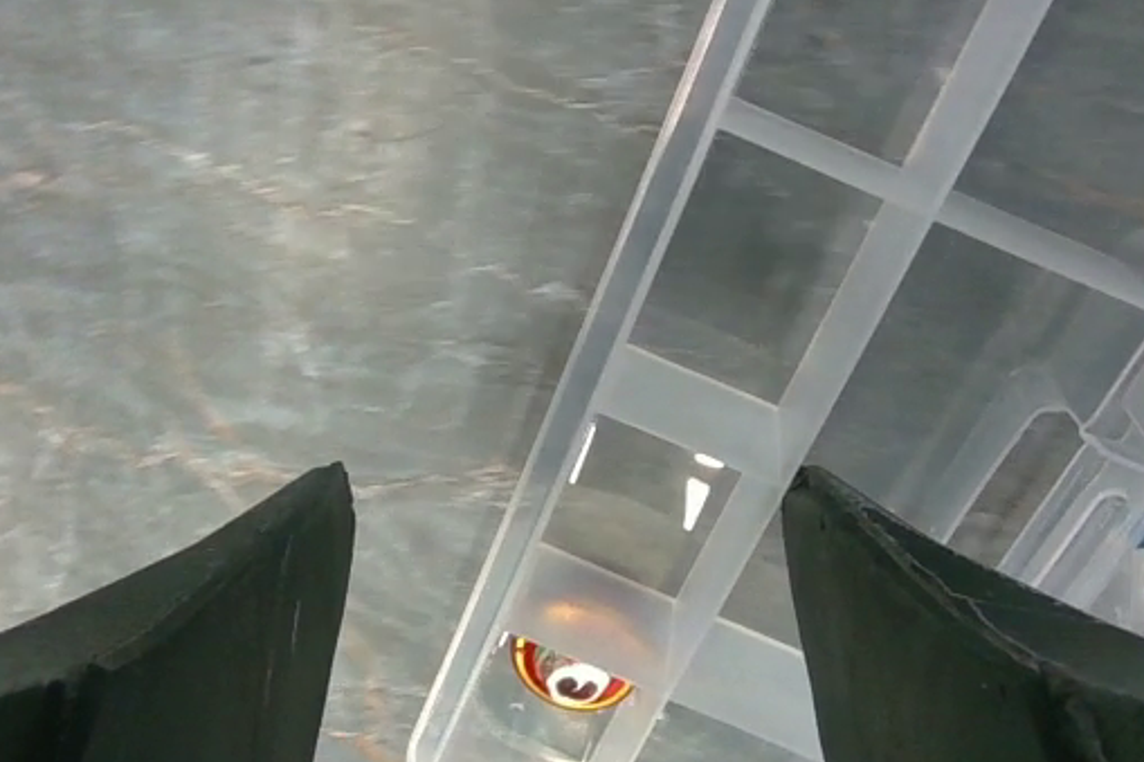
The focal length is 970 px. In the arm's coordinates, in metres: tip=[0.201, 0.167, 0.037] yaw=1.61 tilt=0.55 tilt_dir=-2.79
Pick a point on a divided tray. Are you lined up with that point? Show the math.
Divided tray: pixel (650, 261)
Going straight down, the gripper lands at: (597, 410)
Gap right in the image ≈ 0.009 m
Gap up in the image ≈ 0.028 m
Image right, in the arm's axes = (cos(yaw), sin(yaw)) = (cos(1.61), sin(1.61)) = (-0.039, 0.999)
Image up, in the arm's axes = (-sin(yaw), cos(yaw)) = (-0.999, -0.039)
Move = gap right × image right + gap up × image up = 0.009 × (-0.039, 0.999) + 0.028 × (-0.999, -0.039) = (-0.028, 0.008) m
New position = tip + move = (0.201, 0.167) + (-0.028, 0.008) = (0.173, 0.175) m
Length of the move = √((-0.028)² + 0.008²) = 0.029 m
Lined up (within 0.02 m)? 0.029 ≥ 0.02, so no
